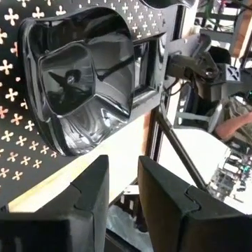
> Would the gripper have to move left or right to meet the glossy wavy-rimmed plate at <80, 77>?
Left
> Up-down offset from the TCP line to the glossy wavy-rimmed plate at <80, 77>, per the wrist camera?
4cm up
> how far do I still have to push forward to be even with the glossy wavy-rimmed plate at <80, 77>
5cm
